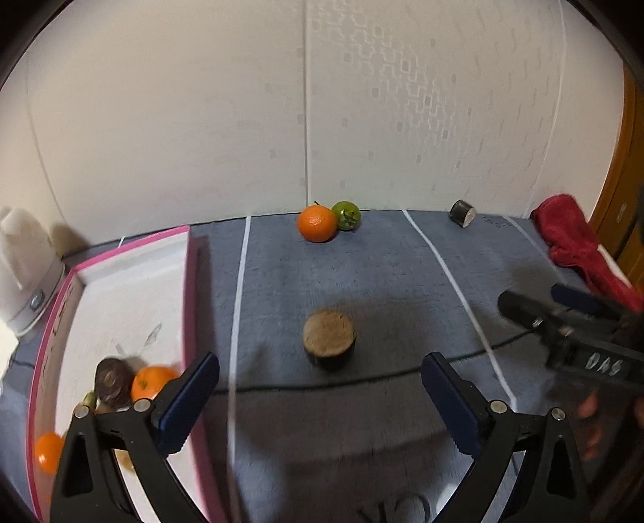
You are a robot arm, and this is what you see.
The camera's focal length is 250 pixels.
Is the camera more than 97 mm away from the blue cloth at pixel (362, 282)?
yep
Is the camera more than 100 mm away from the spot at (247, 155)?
yep
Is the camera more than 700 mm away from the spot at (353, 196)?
nope
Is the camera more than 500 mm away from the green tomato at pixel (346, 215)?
nope
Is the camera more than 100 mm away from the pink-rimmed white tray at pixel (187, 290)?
yep
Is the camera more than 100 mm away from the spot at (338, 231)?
yep
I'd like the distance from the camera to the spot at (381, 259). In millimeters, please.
237 mm
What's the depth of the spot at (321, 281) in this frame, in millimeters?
215 mm
